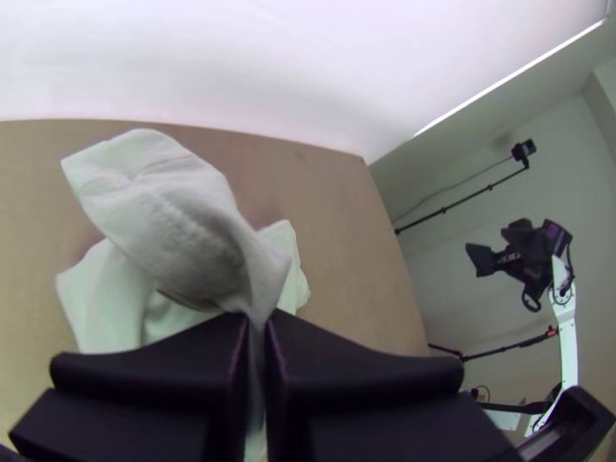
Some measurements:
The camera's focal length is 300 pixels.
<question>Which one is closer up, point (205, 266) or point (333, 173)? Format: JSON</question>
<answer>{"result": "point (205, 266)"}</answer>
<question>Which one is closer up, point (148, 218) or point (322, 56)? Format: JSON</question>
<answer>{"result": "point (148, 218)"}</answer>
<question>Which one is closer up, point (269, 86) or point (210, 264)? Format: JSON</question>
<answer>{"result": "point (210, 264)"}</answer>
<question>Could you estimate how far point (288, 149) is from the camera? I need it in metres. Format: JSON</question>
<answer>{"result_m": 0.623}</answer>
